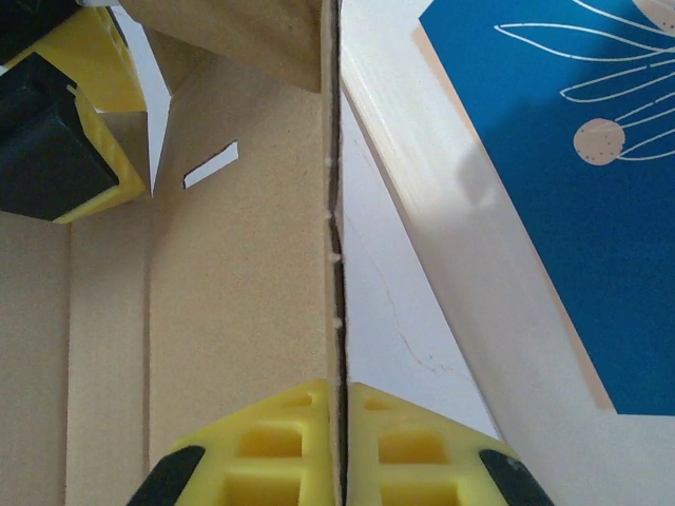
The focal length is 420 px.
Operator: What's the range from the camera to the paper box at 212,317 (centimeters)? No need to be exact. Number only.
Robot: 16
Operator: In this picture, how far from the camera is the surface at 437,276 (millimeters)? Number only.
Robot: 487
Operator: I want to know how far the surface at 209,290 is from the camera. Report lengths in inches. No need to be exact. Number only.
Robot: 6
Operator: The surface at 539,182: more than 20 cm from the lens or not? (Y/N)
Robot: Y
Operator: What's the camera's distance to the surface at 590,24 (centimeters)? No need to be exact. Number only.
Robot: 30
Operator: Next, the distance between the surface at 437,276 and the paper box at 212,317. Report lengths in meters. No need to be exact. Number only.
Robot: 0.37
